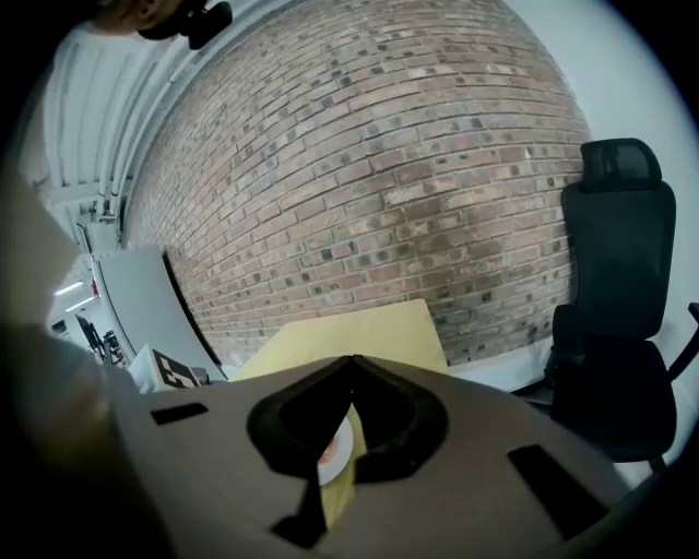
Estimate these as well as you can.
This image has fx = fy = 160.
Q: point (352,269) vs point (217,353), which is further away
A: Point (217,353).
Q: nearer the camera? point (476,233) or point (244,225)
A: Point (476,233).
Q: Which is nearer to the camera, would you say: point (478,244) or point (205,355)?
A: Point (478,244).
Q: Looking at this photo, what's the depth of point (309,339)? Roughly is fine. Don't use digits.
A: Five hundred forty millimetres.
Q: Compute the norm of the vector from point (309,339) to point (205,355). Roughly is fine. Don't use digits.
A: One thousand two hundred seventy-four millimetres.
